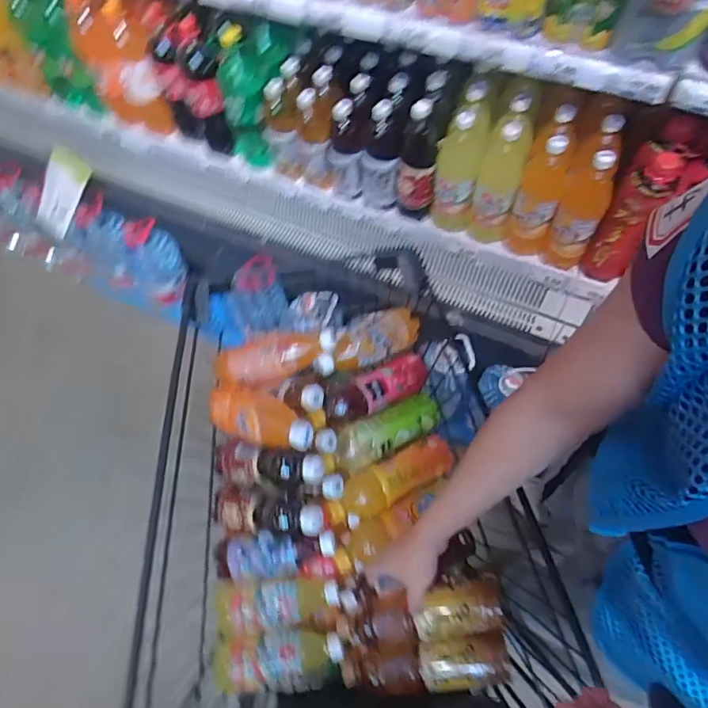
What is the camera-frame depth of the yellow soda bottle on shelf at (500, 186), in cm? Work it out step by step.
Opposite edges: (519, 114), (480, 241)
Real size across the line of sight ≈ 27.9 cm
Size in the image = √((519 − 480)² + (241 − 114)²) = 133 px
Focal length ≈ 520 px
Distance from the camera = focal length × real size / size in the image = 520 × 27.9 / 133 = 109.1 cm
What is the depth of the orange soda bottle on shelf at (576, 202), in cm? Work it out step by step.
Opposite edges: (604, 149), (560, 268)
Real size across the line of sight ≈ 26.1 cm
Size in the image = √((604 − 560)² + (268 − 149)²) = 127 px
Distance from the camera = focal length × real size / size in the image = 520 × 26.1 / 127 = 106.9 cm
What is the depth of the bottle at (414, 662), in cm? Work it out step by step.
Opposite edges: (342, 680), (508, 657)
Real size across the line of sight ≈ 21.6 cm
Size in the image = √((508 − 342)² + (680 − 657)²) = 168 px
Distance from the camera = focal length × real size / size in the image = 520 × 21.6 / 168 = 66.9 cm
